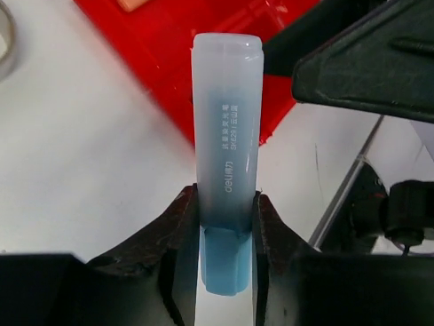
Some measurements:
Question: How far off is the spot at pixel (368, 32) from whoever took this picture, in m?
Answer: approximately 0.107 meters

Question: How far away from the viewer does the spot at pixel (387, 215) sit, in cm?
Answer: approximately 49.9 centimeters

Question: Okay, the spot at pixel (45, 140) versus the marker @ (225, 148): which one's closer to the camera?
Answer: the marker @ (225, 148)

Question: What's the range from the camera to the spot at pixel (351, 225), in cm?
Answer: approximately 55.7 centimeters

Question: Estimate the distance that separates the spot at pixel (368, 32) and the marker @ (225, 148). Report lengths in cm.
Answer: approximately 6.0 centimeters

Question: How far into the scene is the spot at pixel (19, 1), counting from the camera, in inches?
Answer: approximately 13.8 inches

